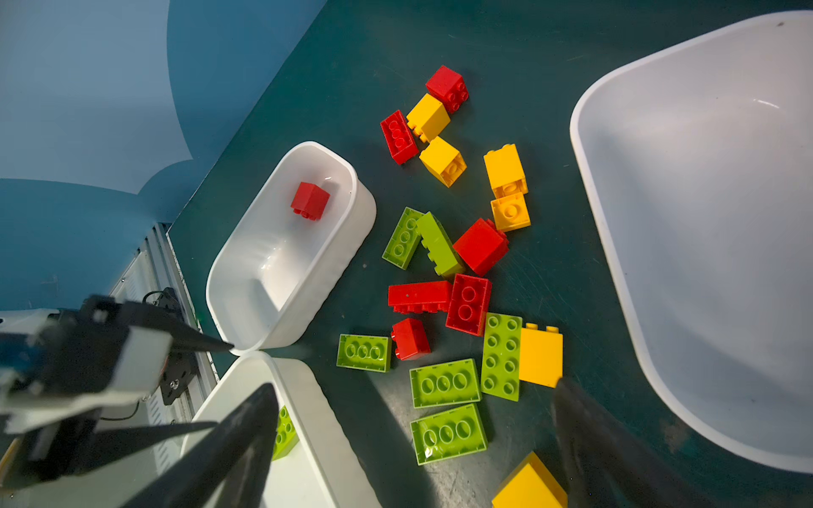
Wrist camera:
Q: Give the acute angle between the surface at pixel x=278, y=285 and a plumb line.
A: 87°
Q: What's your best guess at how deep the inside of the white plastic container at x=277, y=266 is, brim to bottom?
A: 0.063 m
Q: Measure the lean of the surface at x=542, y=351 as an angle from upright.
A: 87°
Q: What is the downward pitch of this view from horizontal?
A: 58°
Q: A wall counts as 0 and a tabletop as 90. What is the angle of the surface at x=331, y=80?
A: 90°
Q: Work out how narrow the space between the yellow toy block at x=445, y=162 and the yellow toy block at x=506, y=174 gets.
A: 0.030 m
